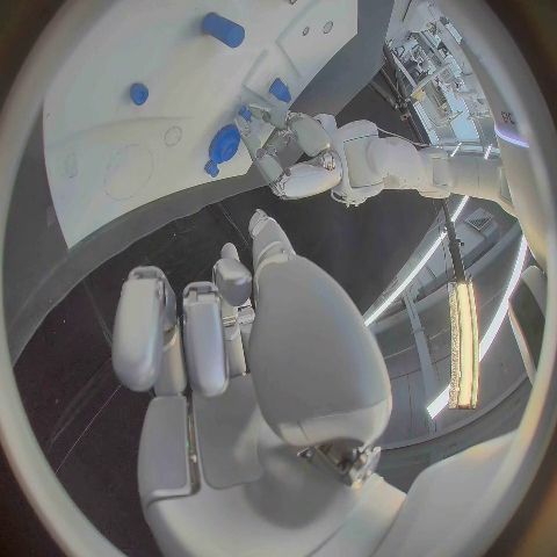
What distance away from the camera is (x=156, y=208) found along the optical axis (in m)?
0.21

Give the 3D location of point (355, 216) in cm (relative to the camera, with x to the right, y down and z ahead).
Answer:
(52.4, -31.0, 87.8)

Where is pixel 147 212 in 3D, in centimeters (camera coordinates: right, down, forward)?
(-20.1, -8.4, 19.7)

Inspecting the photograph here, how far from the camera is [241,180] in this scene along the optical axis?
16.42 inches

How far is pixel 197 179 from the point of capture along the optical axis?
0.25m

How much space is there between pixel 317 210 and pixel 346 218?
0.633 ft

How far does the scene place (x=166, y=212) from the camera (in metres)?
0.24

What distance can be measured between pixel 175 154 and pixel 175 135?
0.03m

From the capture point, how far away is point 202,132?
0.17 meters

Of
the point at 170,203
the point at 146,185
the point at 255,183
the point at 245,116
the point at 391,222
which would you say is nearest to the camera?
the point at 146,185

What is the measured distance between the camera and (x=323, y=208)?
885 mm

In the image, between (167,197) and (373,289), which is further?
(373,289)

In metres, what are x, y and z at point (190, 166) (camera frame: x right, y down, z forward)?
(-0.131, -0.143, 0.207)

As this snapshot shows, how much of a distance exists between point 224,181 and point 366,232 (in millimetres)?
922

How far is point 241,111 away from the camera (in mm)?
184

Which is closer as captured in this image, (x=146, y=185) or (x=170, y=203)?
(x=146, y=185)

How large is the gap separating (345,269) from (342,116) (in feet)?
2.49

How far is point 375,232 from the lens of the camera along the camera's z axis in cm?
89.4

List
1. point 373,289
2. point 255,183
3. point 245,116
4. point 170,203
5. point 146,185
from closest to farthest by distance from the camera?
point 146,185 → point 245,116 → point 170,203 → point 255,183 → point 373,289

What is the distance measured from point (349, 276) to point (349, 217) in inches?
13.36

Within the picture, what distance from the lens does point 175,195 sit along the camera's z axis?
233 millimetres

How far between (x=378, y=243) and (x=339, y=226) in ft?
1.03

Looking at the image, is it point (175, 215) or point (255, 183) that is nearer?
point (175, 215)
